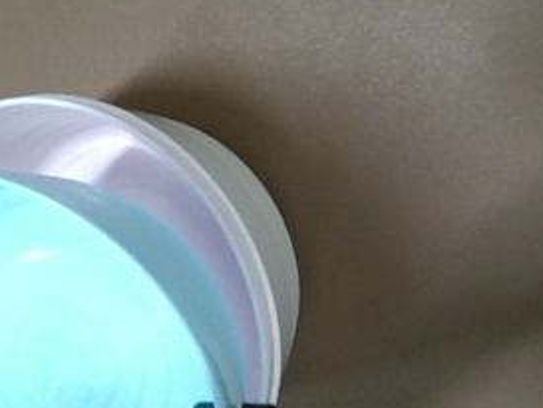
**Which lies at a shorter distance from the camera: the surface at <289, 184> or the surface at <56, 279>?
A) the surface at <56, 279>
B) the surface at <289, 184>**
A

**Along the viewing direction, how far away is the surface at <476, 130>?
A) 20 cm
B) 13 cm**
A

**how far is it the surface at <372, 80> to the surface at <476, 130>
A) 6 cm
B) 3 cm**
B

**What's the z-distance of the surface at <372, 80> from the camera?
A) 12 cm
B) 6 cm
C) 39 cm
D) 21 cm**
D

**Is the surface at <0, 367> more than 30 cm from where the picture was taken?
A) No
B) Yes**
A

